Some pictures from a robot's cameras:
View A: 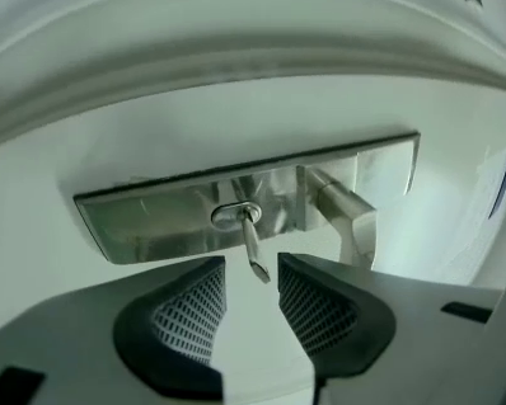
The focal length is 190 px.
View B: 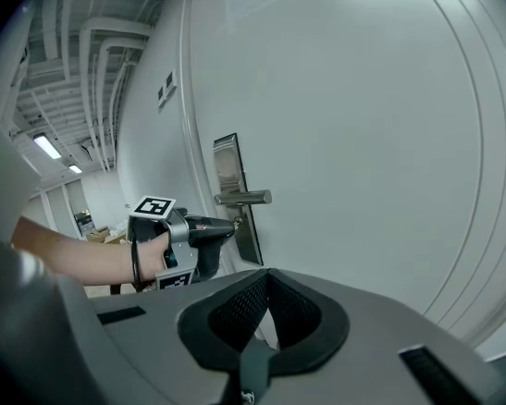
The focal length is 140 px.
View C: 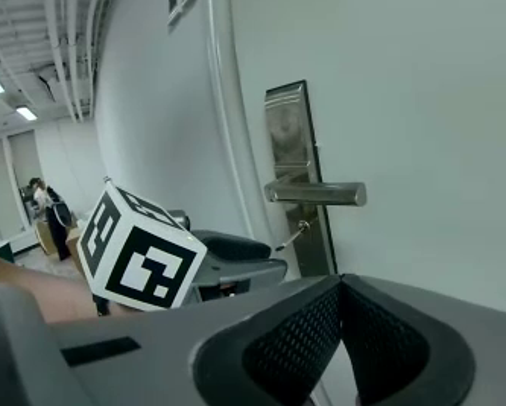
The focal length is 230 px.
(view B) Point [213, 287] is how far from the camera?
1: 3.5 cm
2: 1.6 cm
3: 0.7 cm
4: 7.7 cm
4
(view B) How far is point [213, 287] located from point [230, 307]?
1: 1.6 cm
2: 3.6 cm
1
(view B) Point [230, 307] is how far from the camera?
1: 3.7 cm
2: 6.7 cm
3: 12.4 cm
2
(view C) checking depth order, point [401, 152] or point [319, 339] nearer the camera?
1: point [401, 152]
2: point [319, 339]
2
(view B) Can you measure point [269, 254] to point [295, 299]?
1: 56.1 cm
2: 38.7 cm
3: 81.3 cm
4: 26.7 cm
4
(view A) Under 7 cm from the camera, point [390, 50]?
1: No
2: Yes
1
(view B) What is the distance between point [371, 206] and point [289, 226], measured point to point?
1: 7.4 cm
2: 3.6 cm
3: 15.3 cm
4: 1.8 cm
3
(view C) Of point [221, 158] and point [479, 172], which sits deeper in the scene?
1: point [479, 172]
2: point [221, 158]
2
